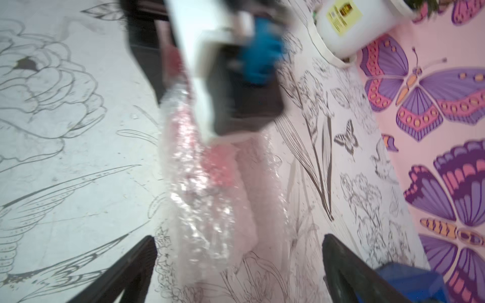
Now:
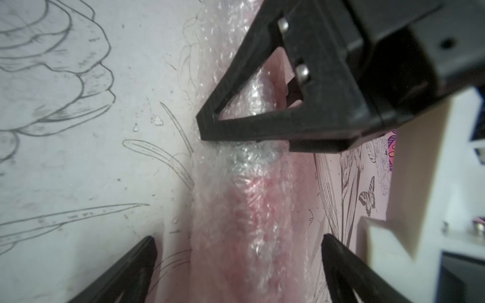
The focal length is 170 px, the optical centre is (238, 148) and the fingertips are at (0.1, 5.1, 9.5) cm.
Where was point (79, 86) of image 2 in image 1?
[85, 108]
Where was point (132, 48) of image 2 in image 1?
[109, 79]
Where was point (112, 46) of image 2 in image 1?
[98, 82]
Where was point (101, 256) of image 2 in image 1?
[119, 195]
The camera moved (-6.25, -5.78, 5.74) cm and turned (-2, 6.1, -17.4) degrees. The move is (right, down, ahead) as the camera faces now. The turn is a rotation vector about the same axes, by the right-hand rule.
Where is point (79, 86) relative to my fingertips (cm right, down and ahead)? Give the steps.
In image 1: (85, 108)
Lens distortion: small
Without the rotation = (85, 108) rotated by (2, -6.1, 17.4) degrees = (70, 45)
Shift in y = 45 - 86 = -41 px
Pixels from centre = 45 - 148 = -103 px
Depth = (focal length × move down - pixels from centre × move ahead) / shift = (170 × (-5.78) - (-103) × 5.74) / (-41) = (-982.6 - (-591.22)) / (-41) = -391.38 / (-41) = 9.5 cm
Right of the camera ≈ -8.9 cm
Down from the camera ≈ -3.3 cm
Offset = (right, down, depth) - fingertips = (-8.9, -3.3, 9.5) - (0.1, 5.1, 9.5) = (-9.0, -8.4, 0.0) cm
Between the fingers? no
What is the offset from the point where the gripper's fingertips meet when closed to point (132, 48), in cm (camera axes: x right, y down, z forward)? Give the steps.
In image 1: (109, 79)
Lens distortion: small, but non-square pixels can throw off triangulation
Estimated depth ≈ 11.0 cm
Right of the camera ≈ -6.9 cm
Down from the camera ≈ -6.1 cm
Offset = (right, down, depth) - fingertips = (-6.9, -6.1, 11.0) - (0.1, 5.1, 9.5) = (-7.0, -11.2, 1.5) cm
Between the fingers? no
